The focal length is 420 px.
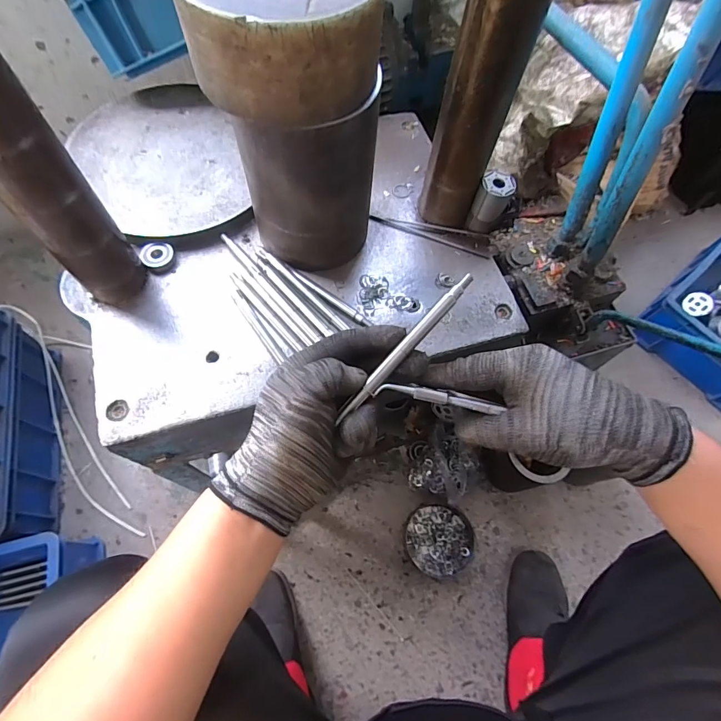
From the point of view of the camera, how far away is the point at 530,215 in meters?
0.664

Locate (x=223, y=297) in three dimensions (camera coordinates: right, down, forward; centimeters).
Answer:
(-15.2, -7.0, 46.2)

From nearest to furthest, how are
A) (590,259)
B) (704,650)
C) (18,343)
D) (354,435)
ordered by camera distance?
(354,435) → (704,650) → (590,259) → (18,343)

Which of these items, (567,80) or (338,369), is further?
(567,80)

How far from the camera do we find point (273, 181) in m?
0.377

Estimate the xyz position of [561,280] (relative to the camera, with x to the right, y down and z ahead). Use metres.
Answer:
(0.289, -0.115, 0.598)

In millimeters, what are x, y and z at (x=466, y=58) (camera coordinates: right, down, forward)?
(91, -258, 356)

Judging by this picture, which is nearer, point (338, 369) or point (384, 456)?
point (338, 369)

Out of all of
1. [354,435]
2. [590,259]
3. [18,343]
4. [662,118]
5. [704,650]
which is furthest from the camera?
[18,343]

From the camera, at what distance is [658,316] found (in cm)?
90.6

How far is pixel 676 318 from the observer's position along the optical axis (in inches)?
34.26

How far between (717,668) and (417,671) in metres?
0.499

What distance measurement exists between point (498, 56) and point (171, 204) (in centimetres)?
37.2

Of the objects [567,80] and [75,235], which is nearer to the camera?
[75,235]

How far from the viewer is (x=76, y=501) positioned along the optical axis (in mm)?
777

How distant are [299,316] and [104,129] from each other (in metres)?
0.376

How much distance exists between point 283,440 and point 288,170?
23.3 cm

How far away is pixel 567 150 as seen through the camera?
26.84 inches

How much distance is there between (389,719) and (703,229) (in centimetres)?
144.0

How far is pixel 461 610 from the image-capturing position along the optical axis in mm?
737

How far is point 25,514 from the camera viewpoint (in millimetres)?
700

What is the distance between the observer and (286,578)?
740 millimetres
